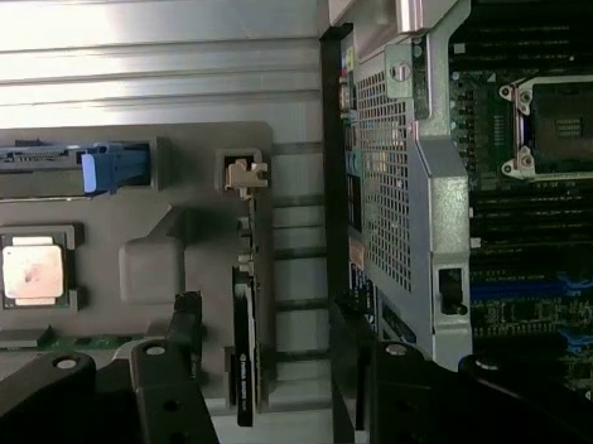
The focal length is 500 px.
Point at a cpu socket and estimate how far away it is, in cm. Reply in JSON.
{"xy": [569, 119], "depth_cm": 35.8}
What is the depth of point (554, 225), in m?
0.360
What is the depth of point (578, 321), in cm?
36.6
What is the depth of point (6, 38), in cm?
37.2
